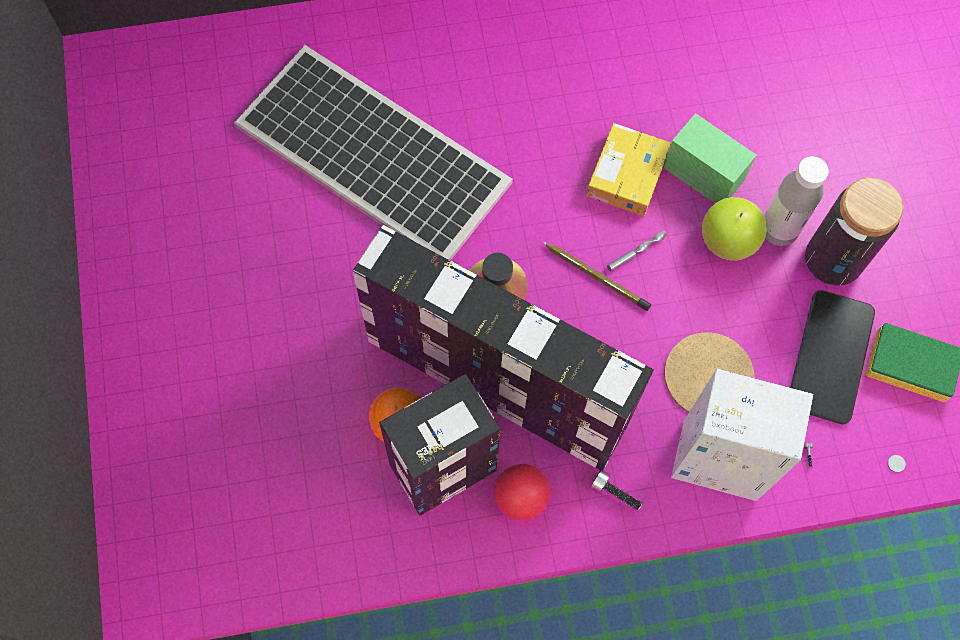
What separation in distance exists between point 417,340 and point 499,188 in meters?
0.244

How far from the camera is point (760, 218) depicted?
1294 mm

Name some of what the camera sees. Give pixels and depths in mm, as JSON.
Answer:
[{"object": "jar", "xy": [854, 231], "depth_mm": 1213}, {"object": "box", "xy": [628, 169], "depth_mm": 1346}]

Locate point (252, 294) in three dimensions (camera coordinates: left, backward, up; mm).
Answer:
(250, -1318, 28)

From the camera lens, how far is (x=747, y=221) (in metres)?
1.286

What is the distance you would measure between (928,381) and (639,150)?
399mm

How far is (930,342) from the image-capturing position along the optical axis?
1.281 metres

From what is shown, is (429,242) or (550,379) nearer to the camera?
(550,379)

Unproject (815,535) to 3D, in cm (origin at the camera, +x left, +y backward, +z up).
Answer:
(-60.9, -217.7, -39.1)

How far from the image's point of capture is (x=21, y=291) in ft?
3.630

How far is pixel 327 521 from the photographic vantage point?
1231mm

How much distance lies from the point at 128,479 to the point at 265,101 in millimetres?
456

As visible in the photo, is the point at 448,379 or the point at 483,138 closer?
the point at 448,379

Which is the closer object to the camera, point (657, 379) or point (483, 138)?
point (657, 379)

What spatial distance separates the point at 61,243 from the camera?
4.177 feet

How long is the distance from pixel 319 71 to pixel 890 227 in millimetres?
660

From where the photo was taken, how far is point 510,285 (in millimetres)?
1183

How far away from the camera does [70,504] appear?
1151 millimetres
